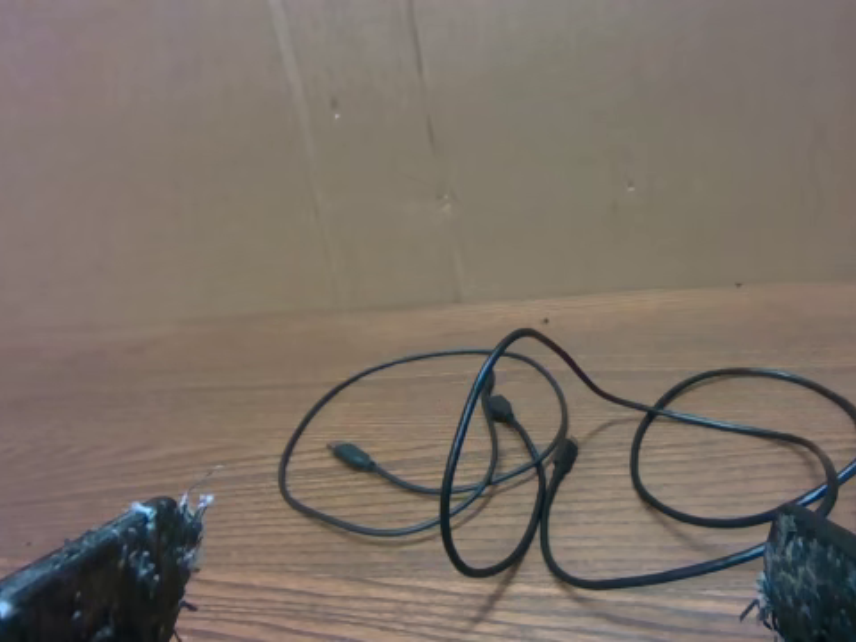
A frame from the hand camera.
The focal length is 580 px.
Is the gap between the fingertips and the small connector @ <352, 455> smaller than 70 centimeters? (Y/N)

Y

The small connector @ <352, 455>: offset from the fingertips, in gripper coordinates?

10.0 centimeters to the left; 19.4 centimeters down; 26.8 centimeters forward

